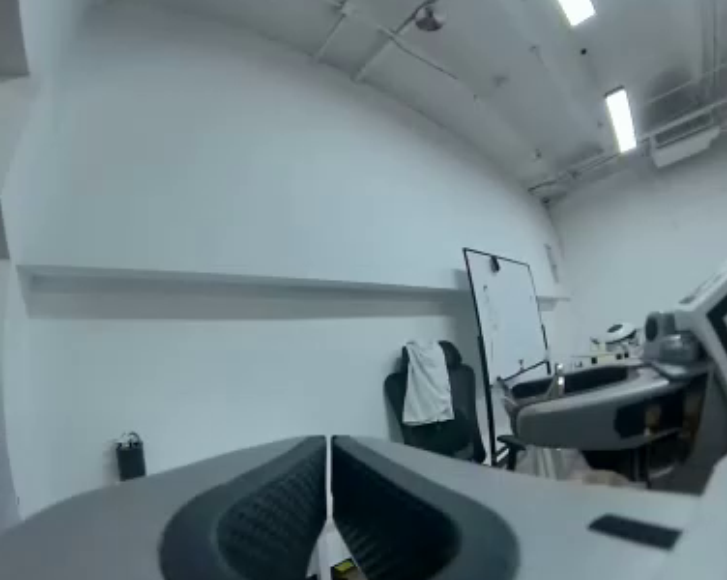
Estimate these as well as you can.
Compute the norm of the vector from pixel (513, 304) to pixel (590, 343).
1. 1.30 meters 2. 6.03 meters 3. 2.80 meters 4. 0.61 meters
3. 2.80 meters
What's the camera depth reading for pixel (184, 314)?
1. 1.52 meters 2. 1.03 meters
2. 1.03 meters
how much farther is pixel (565, 329) compared to pixel (130, 142)
1. 3.06 meters 2. 6.30 meters 3. 1.48 meters
1. 3.06 meters
